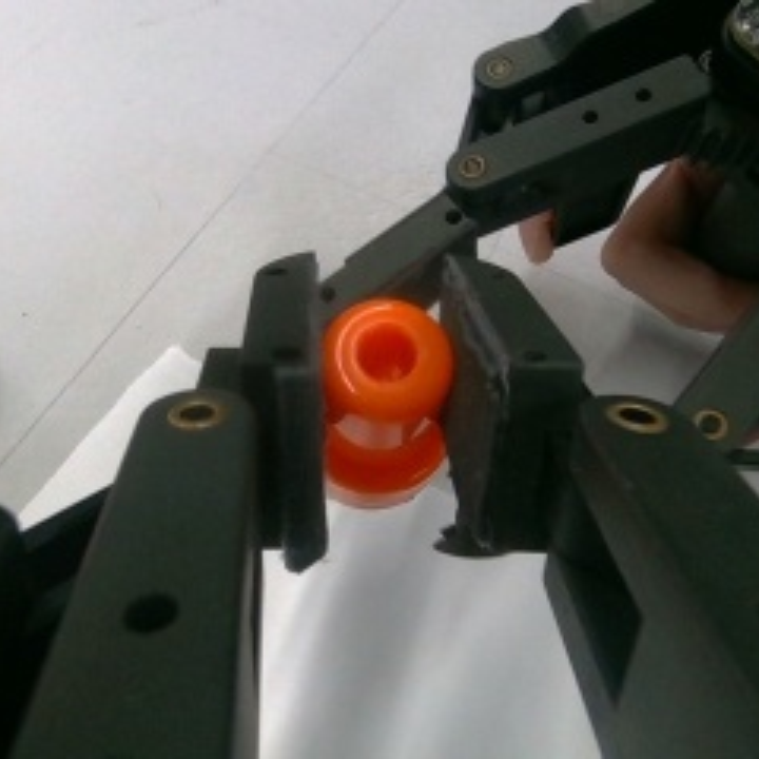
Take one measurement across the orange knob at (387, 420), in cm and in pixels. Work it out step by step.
True size: about 3.2 cm
Edges: (387, 302), (387, 504)
Apparent size = 504 - 302 = 202 px
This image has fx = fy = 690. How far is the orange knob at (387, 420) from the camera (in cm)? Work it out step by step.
Depth = focal length * true size / apparent size = 690 * 3.2 / 202 = 10.9 cm
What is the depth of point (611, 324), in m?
0.236
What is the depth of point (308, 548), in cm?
9.0
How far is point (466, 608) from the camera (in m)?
0.172
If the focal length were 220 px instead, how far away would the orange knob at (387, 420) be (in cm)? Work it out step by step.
Depth = focal length * true size / apparent size = 220 * 3.2 / 202 = 3.5 cm
